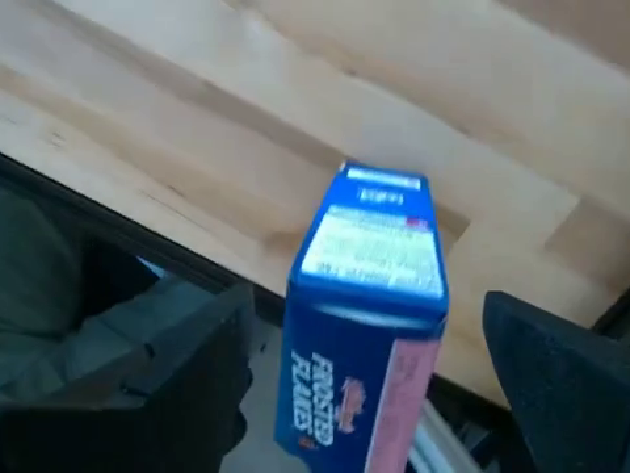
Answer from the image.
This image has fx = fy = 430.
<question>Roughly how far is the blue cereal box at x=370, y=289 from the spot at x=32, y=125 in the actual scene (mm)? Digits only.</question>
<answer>233</answer>
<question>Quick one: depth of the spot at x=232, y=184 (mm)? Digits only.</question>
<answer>234</answer>
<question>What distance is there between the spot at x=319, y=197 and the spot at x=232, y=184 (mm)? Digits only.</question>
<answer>48</answer>
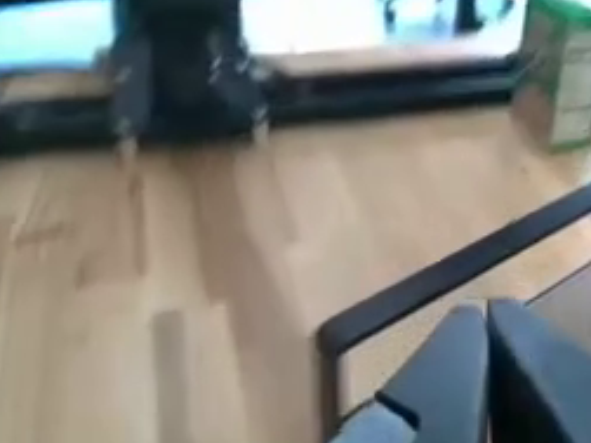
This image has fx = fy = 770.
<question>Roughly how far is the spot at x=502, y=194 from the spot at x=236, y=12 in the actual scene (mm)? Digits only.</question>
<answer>263</answer>
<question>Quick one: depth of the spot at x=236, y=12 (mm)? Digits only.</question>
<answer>637</answer>
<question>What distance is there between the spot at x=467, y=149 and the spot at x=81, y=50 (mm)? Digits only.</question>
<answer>421</answer>
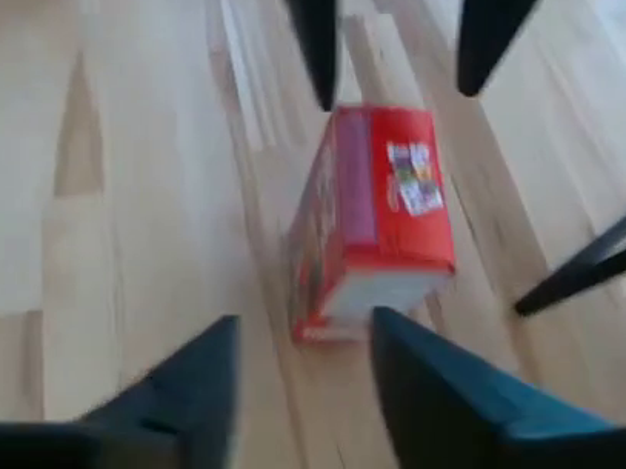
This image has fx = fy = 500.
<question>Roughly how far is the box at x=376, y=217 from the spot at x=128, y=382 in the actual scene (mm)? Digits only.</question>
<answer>165</answer>
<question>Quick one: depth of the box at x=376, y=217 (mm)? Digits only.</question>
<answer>183</answer>
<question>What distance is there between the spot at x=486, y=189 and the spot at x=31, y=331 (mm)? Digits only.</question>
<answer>298</answer>
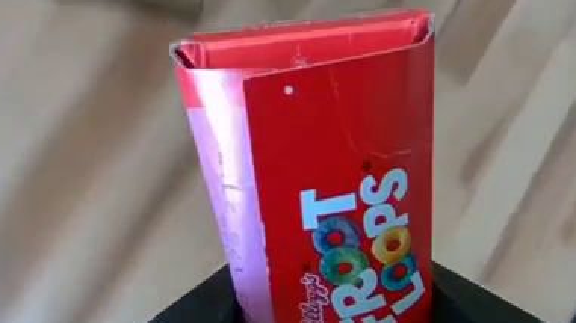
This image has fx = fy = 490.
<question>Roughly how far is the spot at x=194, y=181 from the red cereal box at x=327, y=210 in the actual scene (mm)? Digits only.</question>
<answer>259</answer>
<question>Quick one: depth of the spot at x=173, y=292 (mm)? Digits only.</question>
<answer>314</answer>
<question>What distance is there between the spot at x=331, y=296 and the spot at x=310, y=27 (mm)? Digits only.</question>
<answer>41</answer>
